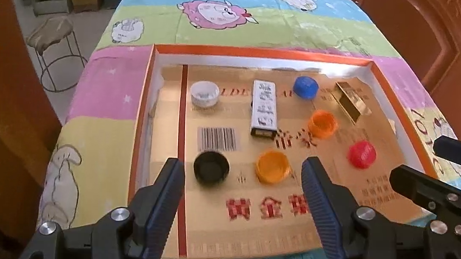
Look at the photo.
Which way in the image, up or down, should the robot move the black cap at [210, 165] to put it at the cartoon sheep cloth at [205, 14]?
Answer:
up
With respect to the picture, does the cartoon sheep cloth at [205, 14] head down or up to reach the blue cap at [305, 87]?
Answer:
down
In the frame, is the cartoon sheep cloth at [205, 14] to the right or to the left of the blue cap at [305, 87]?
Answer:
left
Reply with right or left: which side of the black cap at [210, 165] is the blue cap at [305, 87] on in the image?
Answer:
right
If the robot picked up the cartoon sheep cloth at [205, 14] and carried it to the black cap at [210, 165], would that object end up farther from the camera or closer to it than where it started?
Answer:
closer
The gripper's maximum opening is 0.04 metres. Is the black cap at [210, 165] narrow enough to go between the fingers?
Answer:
yes
